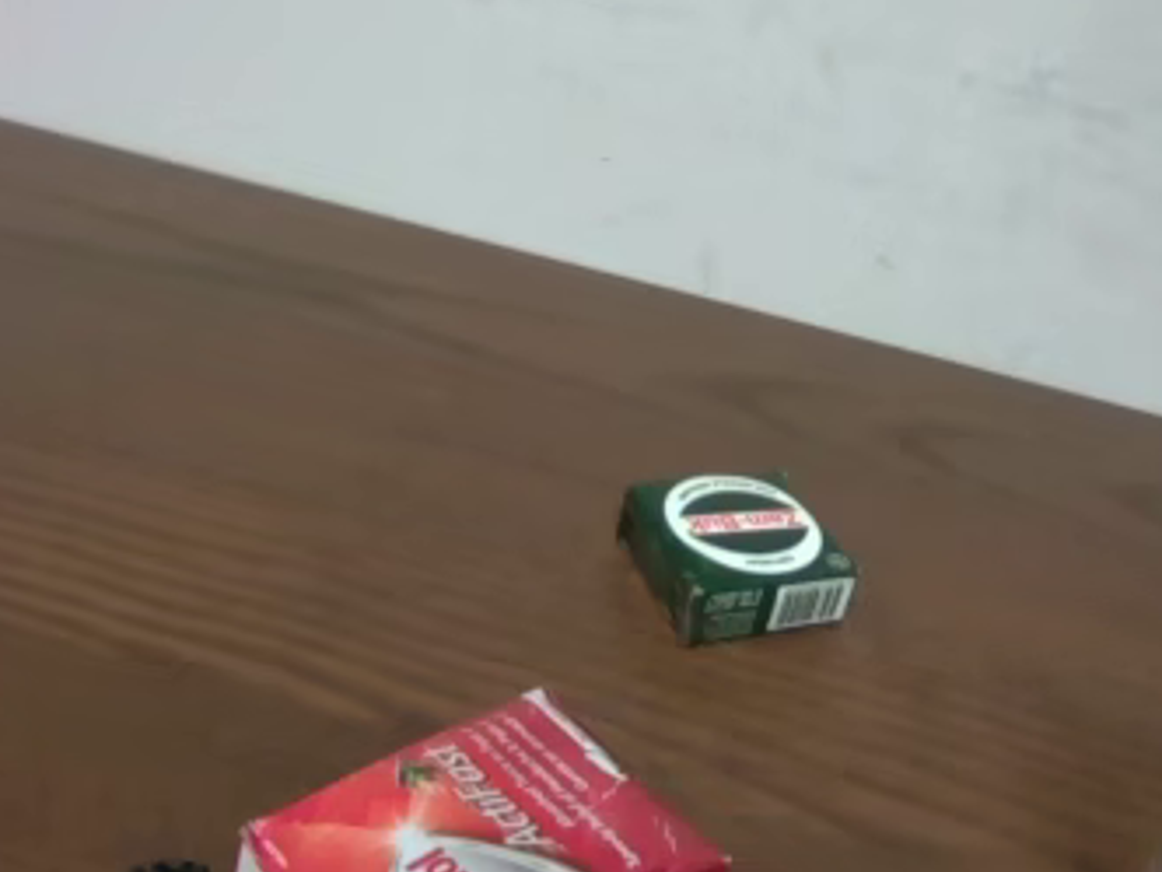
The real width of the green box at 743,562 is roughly 2.7 inches.
